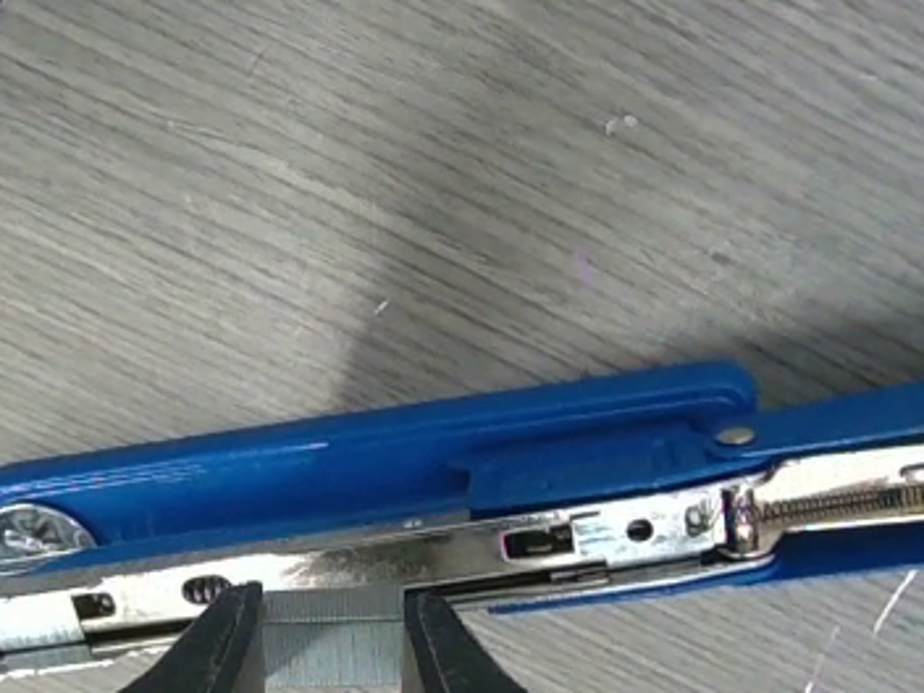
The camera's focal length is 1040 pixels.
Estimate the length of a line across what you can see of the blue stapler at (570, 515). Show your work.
Real span ≈ 3.7 cm
Edge pixels: (555, 387), (581, 603)
Apparent span = √((581 − 555)² + (603 − 387)²) = 218 px
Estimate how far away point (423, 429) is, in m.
0.178
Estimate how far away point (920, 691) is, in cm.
19.2
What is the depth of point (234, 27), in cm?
16.2
